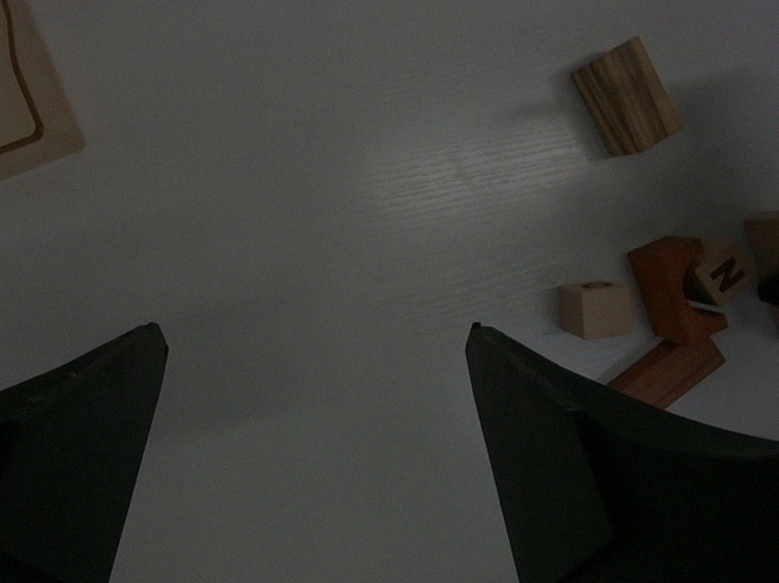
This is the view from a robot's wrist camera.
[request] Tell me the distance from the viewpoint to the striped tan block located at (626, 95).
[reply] 309 millimeters
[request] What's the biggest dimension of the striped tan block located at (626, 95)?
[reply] 60 millimeters
